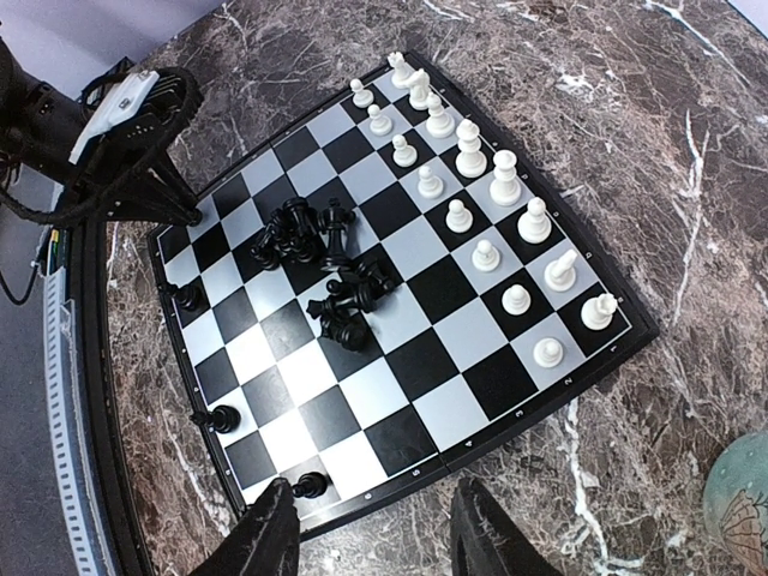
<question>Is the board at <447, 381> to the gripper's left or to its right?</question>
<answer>Right</answer>
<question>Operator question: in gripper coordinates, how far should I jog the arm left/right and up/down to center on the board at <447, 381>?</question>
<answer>Right: 0.040 meters, then down: 0.054 meters</answer>
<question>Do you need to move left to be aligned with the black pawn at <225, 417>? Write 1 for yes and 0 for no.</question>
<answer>1</answer>
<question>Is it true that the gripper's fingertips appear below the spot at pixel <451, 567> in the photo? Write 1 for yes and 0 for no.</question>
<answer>0</answer>
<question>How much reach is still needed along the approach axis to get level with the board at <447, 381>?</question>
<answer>~0.116 meters</answer>
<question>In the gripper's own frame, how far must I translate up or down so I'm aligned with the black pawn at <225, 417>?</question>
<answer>Down: 0.093 meters</answer>
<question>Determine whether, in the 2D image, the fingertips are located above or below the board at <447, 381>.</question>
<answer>Below</answer>
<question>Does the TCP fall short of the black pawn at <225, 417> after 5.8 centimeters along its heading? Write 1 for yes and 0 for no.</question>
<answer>1</answer>
